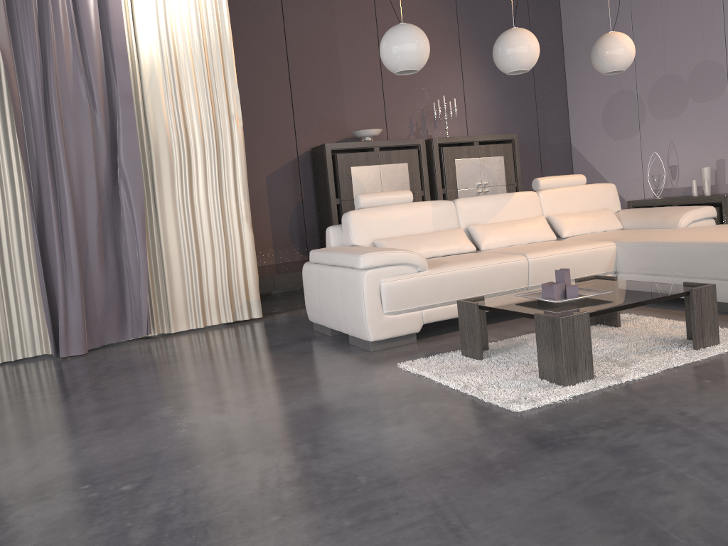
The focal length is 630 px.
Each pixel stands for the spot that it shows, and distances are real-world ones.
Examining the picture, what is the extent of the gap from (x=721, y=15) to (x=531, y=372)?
15.6ft

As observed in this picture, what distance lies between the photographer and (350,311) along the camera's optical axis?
345 centimetres

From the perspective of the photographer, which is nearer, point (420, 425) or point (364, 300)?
point (420, 425)

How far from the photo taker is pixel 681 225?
4.32 metres

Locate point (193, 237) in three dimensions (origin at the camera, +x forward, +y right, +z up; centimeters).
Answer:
(451, -122, 3)

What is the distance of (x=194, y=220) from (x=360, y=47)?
2829mm

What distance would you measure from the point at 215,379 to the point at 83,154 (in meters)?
1.91

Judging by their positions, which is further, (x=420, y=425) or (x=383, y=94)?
(x=383, y=94)

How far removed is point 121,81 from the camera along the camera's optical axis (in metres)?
4.17

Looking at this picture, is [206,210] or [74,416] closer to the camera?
[74,416]

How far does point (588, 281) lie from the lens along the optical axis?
3.27m

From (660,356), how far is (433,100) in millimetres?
4527

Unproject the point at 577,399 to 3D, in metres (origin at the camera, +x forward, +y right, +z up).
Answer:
(2.30, 0.78, -0.58)

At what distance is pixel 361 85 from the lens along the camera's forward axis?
250 inches

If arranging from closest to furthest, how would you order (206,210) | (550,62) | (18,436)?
1. (18,436)
2. (206,210)
3. (550,62)

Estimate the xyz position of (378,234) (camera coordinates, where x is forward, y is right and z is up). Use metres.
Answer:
(4.05, 0.09, 0.05)

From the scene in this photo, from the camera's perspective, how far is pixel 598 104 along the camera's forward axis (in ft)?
23.3

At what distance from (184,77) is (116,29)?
1.77 feet

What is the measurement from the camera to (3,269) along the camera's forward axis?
158 inches

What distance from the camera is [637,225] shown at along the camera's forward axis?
183 inches

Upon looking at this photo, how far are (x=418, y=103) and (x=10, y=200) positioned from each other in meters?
4.05

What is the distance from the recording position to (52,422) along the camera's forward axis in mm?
2658

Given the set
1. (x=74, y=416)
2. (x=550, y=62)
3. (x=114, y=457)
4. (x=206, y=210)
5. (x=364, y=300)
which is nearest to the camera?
(x=114, y=457)
